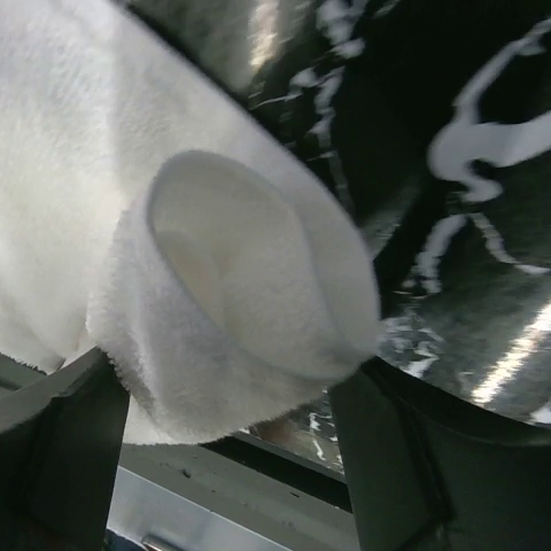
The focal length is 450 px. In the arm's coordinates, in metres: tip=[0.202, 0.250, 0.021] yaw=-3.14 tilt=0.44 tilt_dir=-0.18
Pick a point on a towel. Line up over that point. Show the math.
Towel: at (70, 194)
Where the gripper would land: (228, 339)
Offset right in the picture ~ -0.056 m
Offset up in the picture ~ 0.040 m
Picture right, in the arm's axes = (cos(yaw), sin(yaw)) = (cos(-3.14), sin(-3.14)) = (-1.000, -0.002)
Picture up, in the arm's axes = (-sin(yaw), cos(yaw)) = (0.002, -1.000)
Move = offset right * picture right + offset up * picture up = -0.056 * (-1.000, -0.002) + 0.040 * (0.002, -1.000) = (0.056, -0.040) m
New position = tip + move = (0.202, 0.250) + (0.056, -0.040) = (0.258, 0.210) m
Distance to move = sqrt(0.056**2 + (-0.040)**2) = 0.069 m
Lined up before the move (within 0.02 m)? 0.069 >= 0.02, so no
